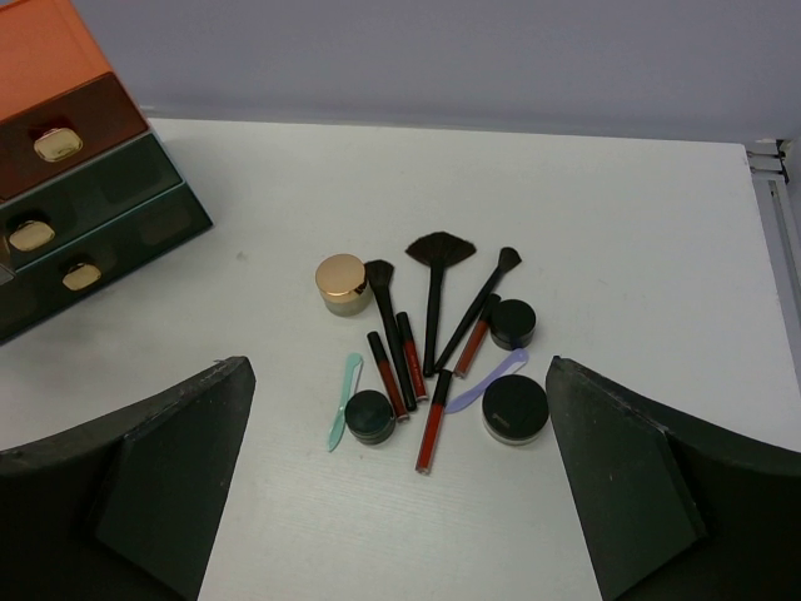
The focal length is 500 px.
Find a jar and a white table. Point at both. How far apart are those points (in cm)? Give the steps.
Jar: pixel (341, 283), depth: about 53.2 cm
White table: pixel (626, 226), depth: about 58.4 cm
Difference across the image: about 34.1 cm
Depth difference = 58.4 - 53.2 = 5.2 cm
Total distance = sqrt(difference across the image^2 + depth difference^2) = sqrt(34.1^2 + 5.2^2) = 34.5 cm
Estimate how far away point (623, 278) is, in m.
0.546
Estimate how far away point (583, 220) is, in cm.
59.5
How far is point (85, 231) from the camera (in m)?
0.559
